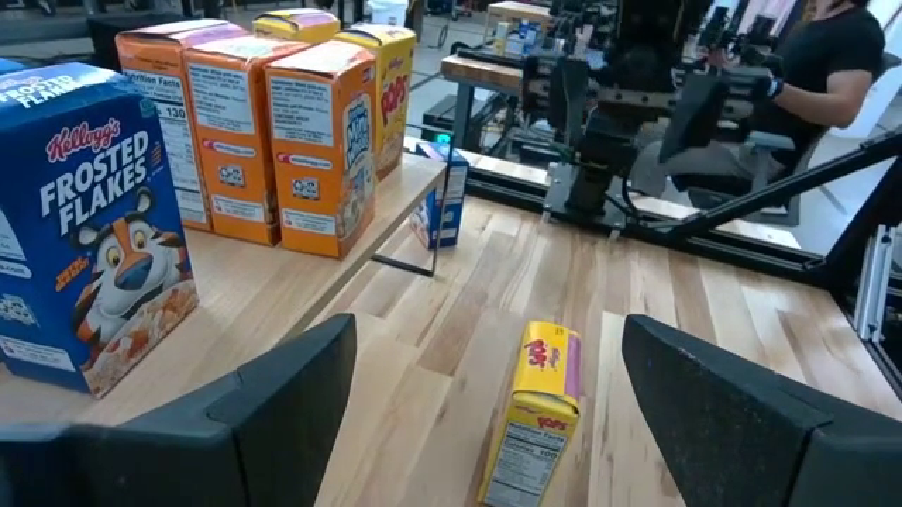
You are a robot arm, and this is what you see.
The yellow box at column 543, row 414 is to the right of the end effector, true?
Answer:
yes
if the hand moves 60 mm straight ahead, does it still fall short of the yellow box at column 543, row 414
Answer:
yes
In the camera's picture, would you move the gripper up or down to point at the yellow box at column 543, row 414? Reply in plain English.
Answer:
From the wrist cam's viewpoint, getting the tool on the yellow box at column 543, row 414 means going down.
